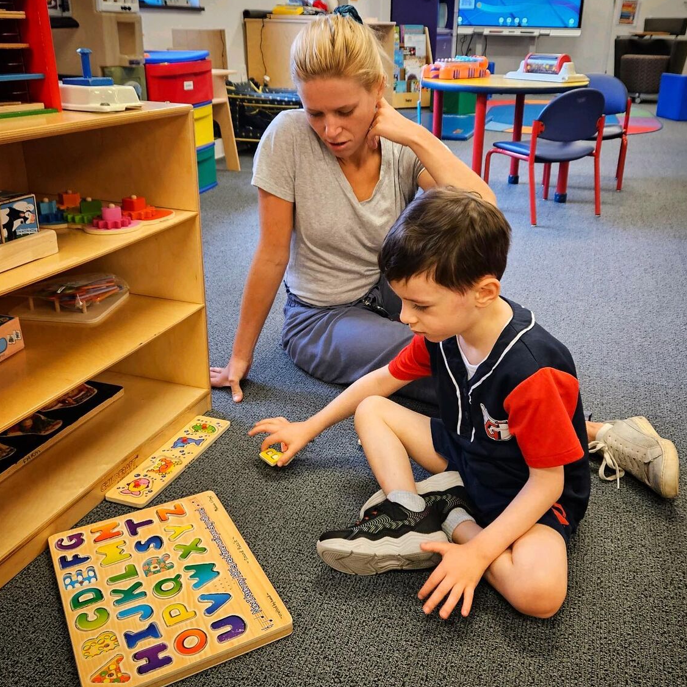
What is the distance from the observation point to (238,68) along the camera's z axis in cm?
461

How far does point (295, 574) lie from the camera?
1138 millimetres

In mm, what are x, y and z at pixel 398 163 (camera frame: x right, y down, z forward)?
(134, -435, 1637)

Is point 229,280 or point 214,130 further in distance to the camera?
point 214,130

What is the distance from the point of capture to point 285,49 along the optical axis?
181 inches

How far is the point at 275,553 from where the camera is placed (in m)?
1.19

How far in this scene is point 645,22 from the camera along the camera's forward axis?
8.44m

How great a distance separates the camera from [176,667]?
0.94m

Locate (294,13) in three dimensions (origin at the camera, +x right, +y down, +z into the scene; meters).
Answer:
(-0.33, -2.26, 4.61)

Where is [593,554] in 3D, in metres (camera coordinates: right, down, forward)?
(0.44, 0.37, 1.19)

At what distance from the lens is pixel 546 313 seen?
221cm

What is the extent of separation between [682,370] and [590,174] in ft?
9.02

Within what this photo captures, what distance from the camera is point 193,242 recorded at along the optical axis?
1498mm

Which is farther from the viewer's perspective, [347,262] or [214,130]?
[214,130]

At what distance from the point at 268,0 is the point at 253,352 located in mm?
3876

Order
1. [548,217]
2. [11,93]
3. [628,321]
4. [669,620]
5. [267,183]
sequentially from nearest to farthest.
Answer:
[669,620], [11,93], [267,183], [628,321], [548,217]

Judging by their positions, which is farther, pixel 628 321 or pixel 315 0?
pixel 315 0

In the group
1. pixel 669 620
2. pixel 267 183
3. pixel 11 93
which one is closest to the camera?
pixel 669 620

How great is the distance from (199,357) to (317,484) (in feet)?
1.47

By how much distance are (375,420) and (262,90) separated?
143 inches

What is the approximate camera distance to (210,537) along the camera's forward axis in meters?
1.19

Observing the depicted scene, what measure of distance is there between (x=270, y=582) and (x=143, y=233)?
0.70 m

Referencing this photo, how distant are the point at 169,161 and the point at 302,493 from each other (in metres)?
0.75
